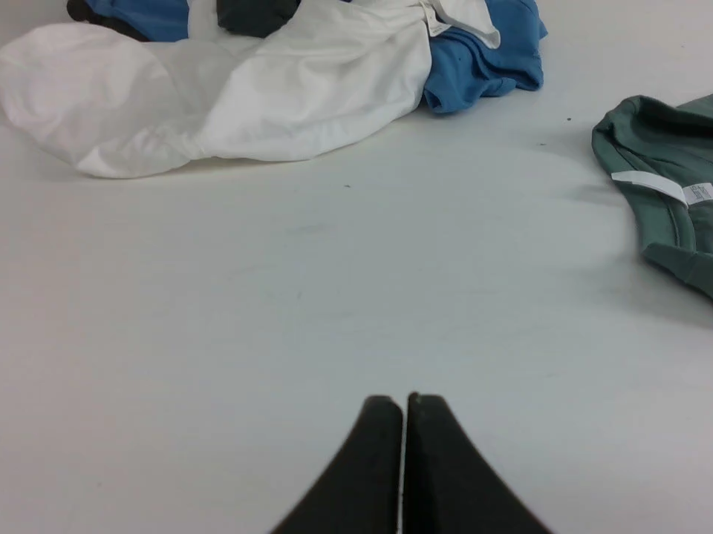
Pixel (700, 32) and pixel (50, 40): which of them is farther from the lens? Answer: Pixel (700, 32).
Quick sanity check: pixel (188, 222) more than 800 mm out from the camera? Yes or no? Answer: No.
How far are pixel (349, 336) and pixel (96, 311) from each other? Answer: Approximately 125 mm.
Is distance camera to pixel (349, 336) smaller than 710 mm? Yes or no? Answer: Yes.
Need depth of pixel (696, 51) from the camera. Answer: Approximately 586 mm.
